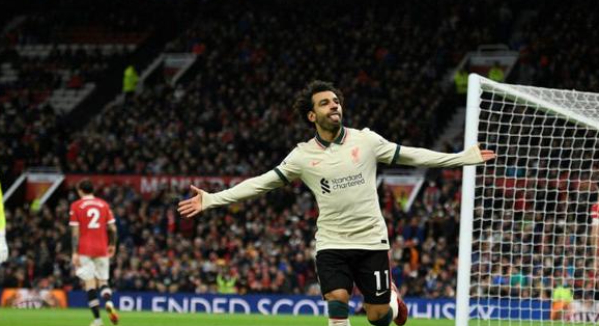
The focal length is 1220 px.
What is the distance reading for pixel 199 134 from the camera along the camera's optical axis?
36.4m

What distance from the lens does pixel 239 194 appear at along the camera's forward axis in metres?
8.47

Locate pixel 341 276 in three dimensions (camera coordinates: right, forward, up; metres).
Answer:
(0.29, 8.31, -0.78)

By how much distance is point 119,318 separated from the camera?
72.5ft

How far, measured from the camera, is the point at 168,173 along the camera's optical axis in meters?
34.6

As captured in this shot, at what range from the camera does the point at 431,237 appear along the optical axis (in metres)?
28.9

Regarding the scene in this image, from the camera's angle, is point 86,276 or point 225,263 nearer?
point 86,276

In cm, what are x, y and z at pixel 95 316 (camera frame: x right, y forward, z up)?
(-304, 1822, -228)

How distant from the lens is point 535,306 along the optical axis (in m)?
19.3

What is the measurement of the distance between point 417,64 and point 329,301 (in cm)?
2939

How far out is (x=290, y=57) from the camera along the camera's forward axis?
3941 cm

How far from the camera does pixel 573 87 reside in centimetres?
3228

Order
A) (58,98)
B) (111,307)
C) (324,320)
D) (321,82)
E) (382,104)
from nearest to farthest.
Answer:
(321,82), (111,307), (324,320), (382,104), (58,98)

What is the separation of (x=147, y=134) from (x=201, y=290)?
8.99 meters

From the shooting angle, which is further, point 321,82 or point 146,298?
point 146,298

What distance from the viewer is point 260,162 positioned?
111 ft

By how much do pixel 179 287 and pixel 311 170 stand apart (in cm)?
2132

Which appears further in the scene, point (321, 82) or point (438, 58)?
point (438, 58)

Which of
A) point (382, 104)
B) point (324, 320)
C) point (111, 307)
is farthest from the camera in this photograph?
point (382, 104)

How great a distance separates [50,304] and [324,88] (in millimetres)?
22507

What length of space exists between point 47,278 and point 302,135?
8.39 m

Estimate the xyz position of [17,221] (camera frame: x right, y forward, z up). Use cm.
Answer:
(-776, 3368, -161)

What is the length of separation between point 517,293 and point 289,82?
20727 mm
